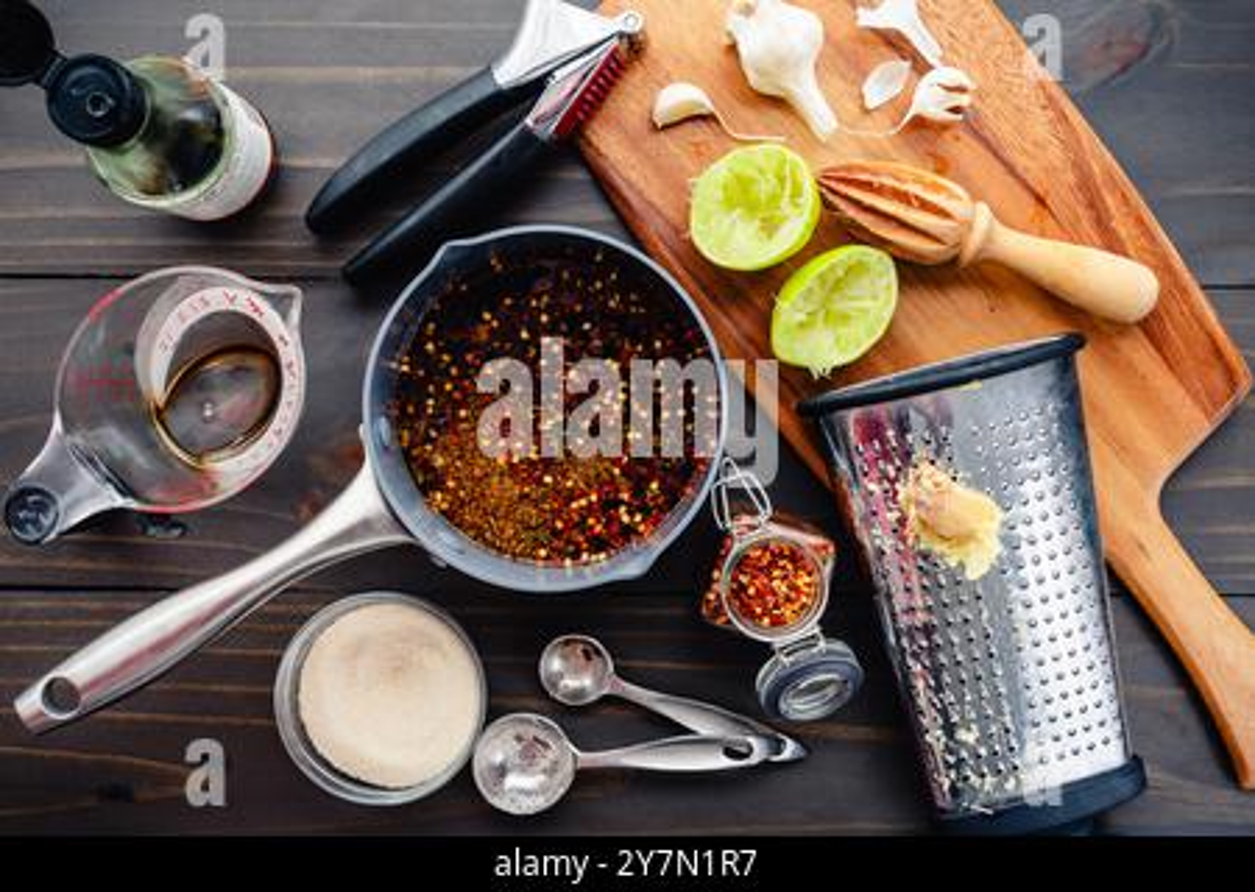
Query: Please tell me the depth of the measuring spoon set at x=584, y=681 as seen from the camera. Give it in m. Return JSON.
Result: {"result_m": 0.87}
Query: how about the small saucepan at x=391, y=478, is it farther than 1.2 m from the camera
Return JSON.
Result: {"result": false}
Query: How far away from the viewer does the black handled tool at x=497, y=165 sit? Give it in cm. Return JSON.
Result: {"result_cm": 85}
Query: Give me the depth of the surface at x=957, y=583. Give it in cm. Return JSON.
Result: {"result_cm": 82}
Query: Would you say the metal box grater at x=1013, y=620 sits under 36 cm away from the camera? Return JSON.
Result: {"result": false}
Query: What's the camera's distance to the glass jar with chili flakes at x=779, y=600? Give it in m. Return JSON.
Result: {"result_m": 0.83}
